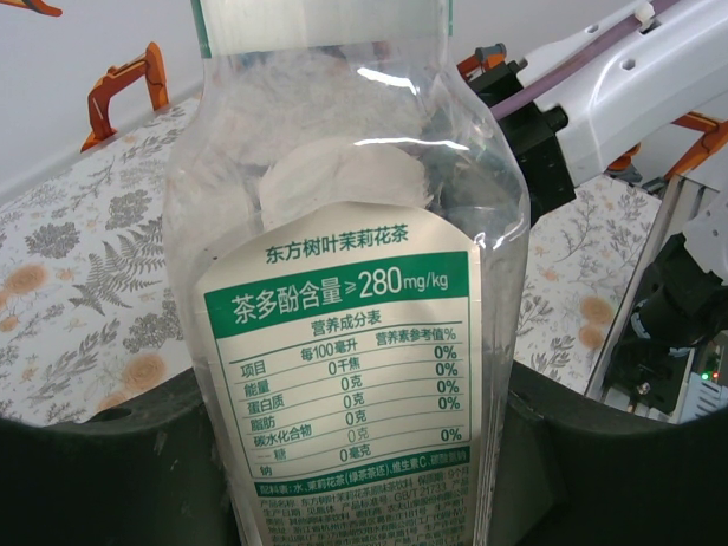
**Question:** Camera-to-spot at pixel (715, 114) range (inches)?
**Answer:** 24.8

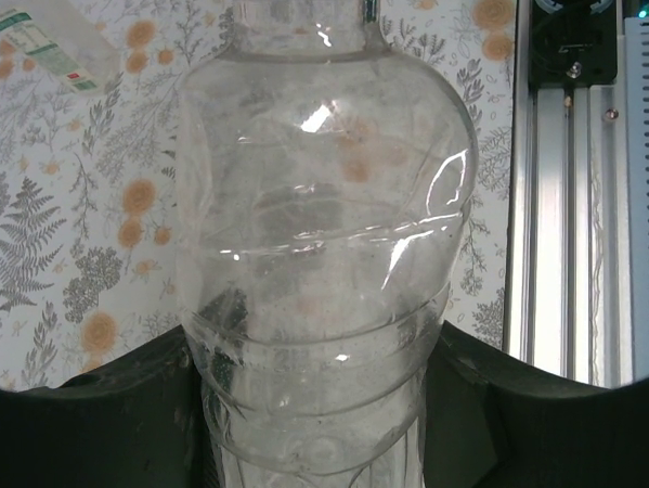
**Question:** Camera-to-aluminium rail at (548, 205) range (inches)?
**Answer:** 14.3

